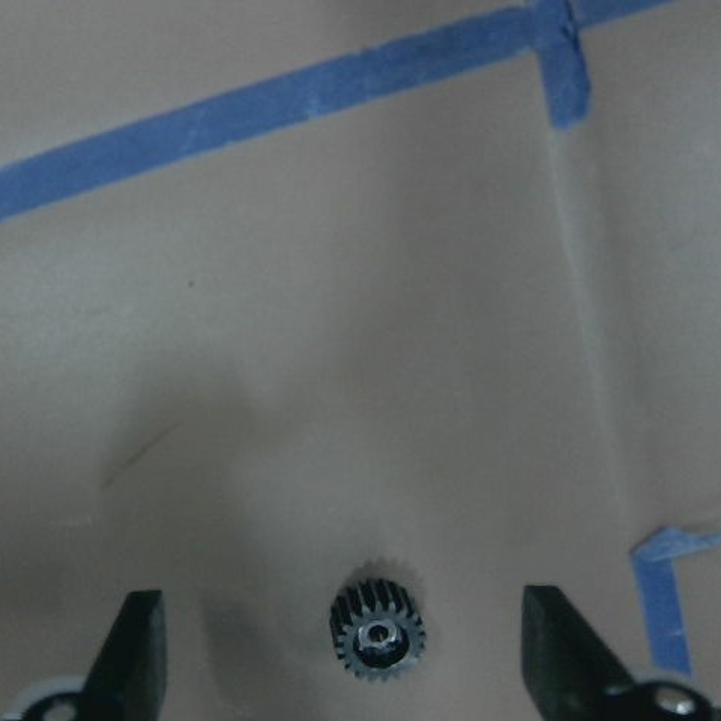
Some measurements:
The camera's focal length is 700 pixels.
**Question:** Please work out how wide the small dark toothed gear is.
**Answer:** about 2.1 centimetres

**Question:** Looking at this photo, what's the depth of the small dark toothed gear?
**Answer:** about 16.3 centimetres

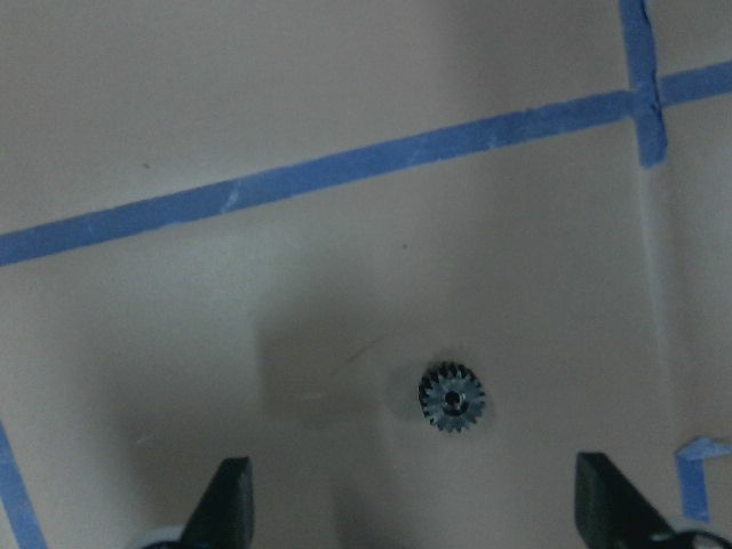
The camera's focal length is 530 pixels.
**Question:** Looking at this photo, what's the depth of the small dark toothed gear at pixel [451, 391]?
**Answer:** about 18.3 centimetres

